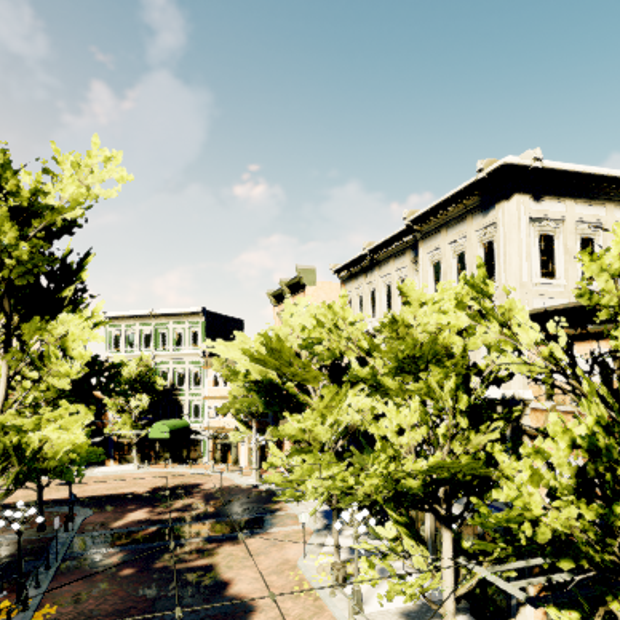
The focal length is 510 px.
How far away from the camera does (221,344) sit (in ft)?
66.7

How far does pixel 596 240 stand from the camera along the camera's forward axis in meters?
16.4

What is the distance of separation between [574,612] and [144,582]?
1692cm

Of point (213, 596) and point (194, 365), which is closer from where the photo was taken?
point (213, 596)

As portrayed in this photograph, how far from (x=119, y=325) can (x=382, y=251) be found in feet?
111

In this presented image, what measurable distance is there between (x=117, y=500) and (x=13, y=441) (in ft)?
51.7

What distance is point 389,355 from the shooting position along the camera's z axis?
35.1 feet

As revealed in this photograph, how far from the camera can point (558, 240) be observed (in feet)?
52.5

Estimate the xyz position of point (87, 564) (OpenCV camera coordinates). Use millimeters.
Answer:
(-9882, 11401, 22095)

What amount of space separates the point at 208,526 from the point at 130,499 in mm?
9706

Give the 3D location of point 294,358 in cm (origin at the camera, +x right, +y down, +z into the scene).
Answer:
(-53, 190, 1905)

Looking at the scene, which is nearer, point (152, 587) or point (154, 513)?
point (152, 587)

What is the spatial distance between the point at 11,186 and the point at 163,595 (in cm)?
1517

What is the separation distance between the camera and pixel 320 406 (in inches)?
750

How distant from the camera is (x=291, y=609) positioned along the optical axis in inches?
671

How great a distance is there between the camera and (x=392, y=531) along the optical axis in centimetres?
1356

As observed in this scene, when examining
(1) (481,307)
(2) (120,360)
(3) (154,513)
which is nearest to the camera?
(1) (481,307)

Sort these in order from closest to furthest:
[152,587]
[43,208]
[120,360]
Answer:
[43,208] < [152,587] < [120,360]

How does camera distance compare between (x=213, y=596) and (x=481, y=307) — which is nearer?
(x=481, y=307)

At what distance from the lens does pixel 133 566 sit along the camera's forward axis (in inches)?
855

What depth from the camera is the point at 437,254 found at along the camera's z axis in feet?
64.1

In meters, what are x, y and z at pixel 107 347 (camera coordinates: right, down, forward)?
(-19.47, 3.88, 50.10)

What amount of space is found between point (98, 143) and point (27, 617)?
17.0 m
